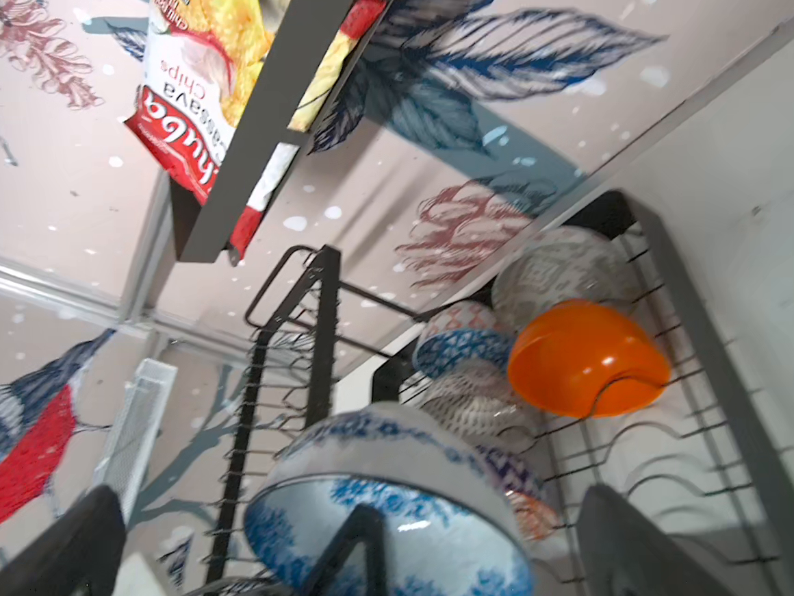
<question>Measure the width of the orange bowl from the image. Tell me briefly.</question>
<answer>Around 11.4 centimeters across.</answer>
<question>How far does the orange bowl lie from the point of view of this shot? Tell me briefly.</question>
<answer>37.4 centimeters, roughly.</answer>
